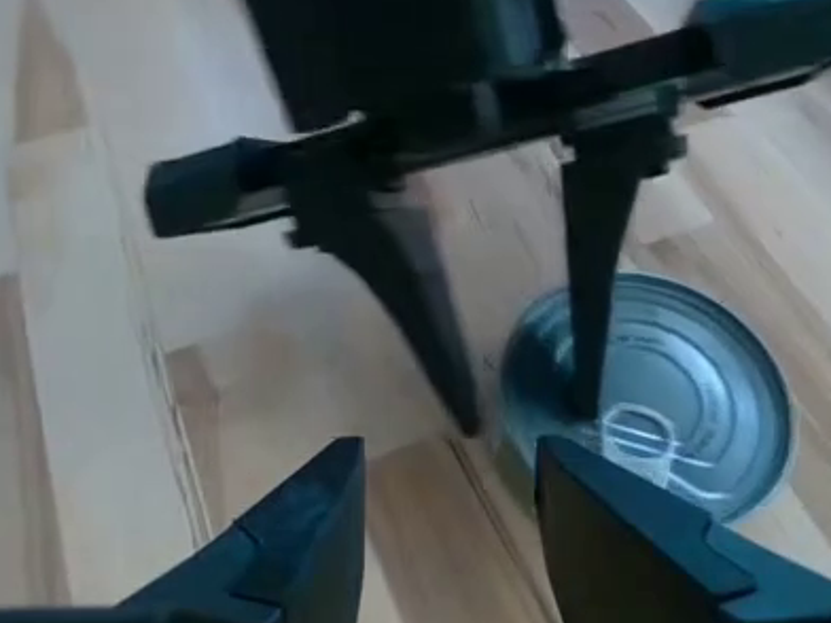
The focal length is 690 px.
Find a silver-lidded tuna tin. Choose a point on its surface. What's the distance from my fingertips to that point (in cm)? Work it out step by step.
Where the fingertips would meet: at (459, 464), depth ~ 10.9 cm
Silver-lidded tuna tin: at (694, 426), depth ~ 19.6 cm
Ahead = object depth - fingertip depth = 19.6 - 10.9 = 8.7 cm
Right of the fingertips ~ 7.6 cm
Down from the fingertips ~ 0.4 cm
Straight-line distance = sqrt(ahead**2 + right**2 + down**2) = sqrt(8.7**2 + 7.6**2 + 0.4**2) = 11.6 cm
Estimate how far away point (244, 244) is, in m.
0.267
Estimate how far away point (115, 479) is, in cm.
21.9
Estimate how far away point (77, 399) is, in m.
0.233
